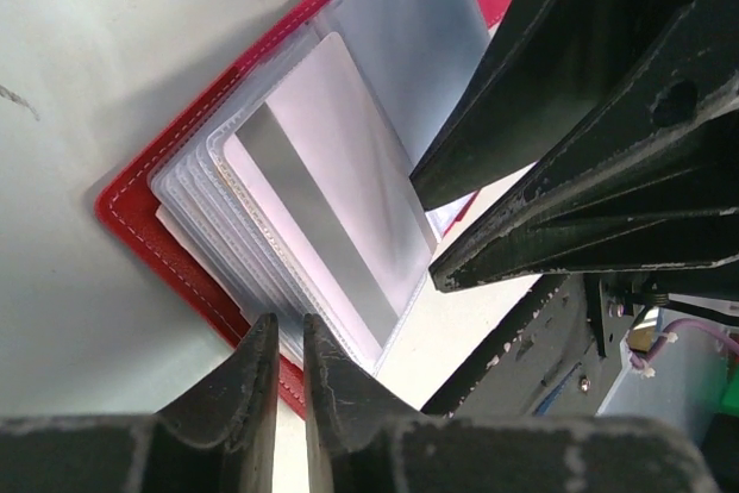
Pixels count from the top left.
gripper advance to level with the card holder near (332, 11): 7.0 centimetres.
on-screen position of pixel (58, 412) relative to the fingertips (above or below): Below.
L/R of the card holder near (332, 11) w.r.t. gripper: Right.
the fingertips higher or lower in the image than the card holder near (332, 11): Lower.
